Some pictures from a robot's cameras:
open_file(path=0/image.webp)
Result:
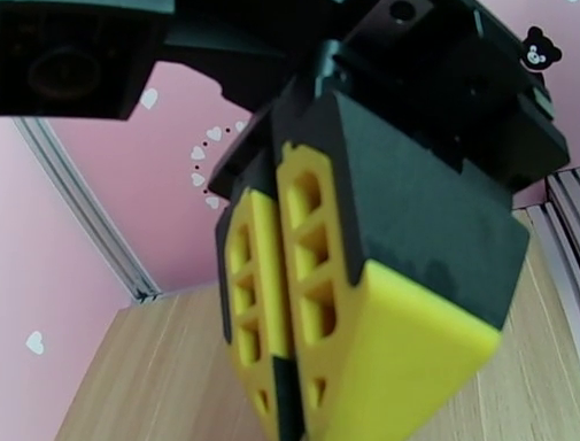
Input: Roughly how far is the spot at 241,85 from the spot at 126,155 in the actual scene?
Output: 67.0 centimetres
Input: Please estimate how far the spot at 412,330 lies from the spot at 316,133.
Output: 4.4 centimetres
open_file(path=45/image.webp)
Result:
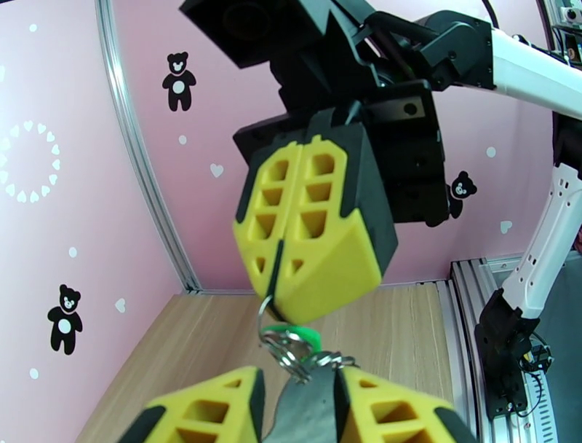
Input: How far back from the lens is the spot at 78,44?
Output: 49.8 centimetres
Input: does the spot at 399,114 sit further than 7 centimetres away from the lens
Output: yep
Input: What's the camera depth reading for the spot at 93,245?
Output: 58.2 centimetres
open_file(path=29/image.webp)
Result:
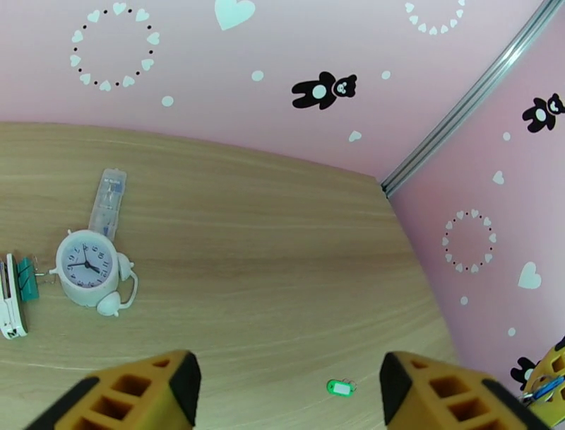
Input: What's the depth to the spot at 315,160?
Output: 74.6 centimetres
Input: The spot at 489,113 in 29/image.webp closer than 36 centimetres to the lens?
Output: nope
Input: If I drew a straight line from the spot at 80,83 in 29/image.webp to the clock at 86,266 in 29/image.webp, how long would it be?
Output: 33.9 centimetres
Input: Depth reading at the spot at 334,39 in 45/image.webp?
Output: 11.7 centimetres
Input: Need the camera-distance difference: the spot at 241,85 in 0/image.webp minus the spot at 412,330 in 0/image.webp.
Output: 6.2 centimetres
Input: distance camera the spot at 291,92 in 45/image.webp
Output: 14.2 centimetres
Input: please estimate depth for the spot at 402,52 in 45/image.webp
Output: 17.0 centimetres
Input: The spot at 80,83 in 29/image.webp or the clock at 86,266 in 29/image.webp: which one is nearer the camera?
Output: the clock at 86,266 in 29/image.webp
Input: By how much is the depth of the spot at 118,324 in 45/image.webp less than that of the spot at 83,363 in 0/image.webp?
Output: 10.8 centimetres
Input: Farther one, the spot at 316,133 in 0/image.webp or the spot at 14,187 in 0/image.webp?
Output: the spot at 14,187 in 0/image.webp
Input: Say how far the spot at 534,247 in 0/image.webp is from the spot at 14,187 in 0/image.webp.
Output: 77.2 centimetres
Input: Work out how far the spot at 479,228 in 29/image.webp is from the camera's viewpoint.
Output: 66.9 centimetres
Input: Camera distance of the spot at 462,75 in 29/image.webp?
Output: 62.0 centimetres
